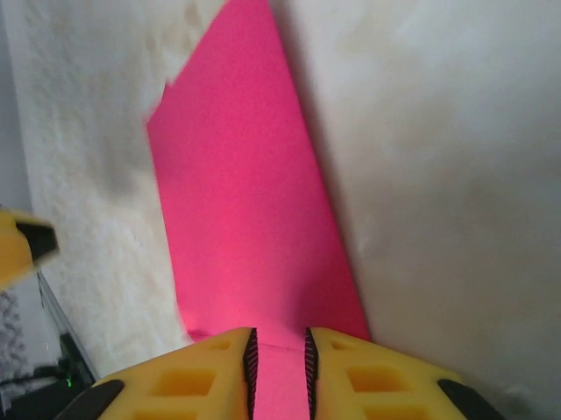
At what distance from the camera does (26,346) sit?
60.4cm

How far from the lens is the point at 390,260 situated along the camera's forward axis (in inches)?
3.01

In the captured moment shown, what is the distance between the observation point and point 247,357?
0.08 meters

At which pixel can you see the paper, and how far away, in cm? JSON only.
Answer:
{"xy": [246, 201], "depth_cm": 10.7}

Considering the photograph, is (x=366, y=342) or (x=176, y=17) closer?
(x=366, y=342)

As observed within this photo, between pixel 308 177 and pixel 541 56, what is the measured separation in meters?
0.05

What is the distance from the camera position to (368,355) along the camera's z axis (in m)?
0.07

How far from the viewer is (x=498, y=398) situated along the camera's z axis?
0.06 m

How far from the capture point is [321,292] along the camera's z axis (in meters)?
0.09

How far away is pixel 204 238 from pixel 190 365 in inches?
2.58

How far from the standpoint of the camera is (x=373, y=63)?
0.237 feet

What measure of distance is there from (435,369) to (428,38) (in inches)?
2.47

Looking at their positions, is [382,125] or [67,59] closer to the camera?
[382,125]

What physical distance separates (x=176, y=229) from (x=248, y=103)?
72 mm

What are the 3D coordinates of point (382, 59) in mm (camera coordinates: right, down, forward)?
(21, -32, 71)

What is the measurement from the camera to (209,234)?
12.8 centimetres

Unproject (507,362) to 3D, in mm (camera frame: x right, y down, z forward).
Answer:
(41, 27, 61)

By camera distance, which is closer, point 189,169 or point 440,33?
point 440,33
